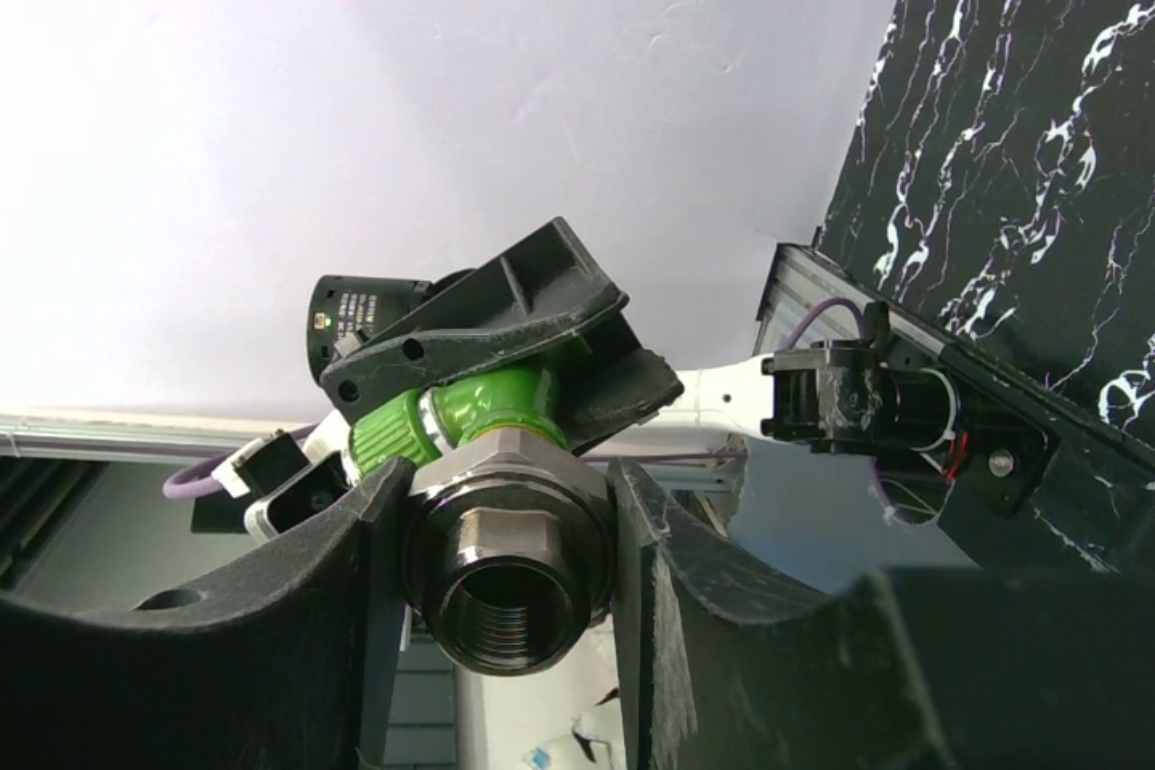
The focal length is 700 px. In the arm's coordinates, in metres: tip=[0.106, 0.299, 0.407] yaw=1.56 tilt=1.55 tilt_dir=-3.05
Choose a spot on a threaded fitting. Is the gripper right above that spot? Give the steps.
Threaded fitting: pixel (509, 554)
Where the gripper would land: right of the image
Offset right in the image ≈ 0.028 m, ignoring height (the point only appears left of the landing spot because of the viewpoint)
Offset up in the image ≈ -0.029 m
Image right, in the arm's axes = (cos(yaw), sin(yaw)) = (cos(1.56), sin(1.56)) = (0.011, 1.000)
Image up, in the arm's axes = (-sin(yaw), cos(yaw)) = (-1.000, 0.011)
Move = offset right · image right + offset up · image up = 0.028 · (0.011, 1.000) + (-0.029) · (-1.000, 0.011) = (0.029, 0.028) m
Goal = tip + move = (0.106, 0.299) + (0.029, 0.028) = (0.135, 0.327) m
Distance to move = √(0.029² + 0.028²) = 0.040 m
Lined up (within 0.02 m)? 0.040 ≥ 0.02, so no
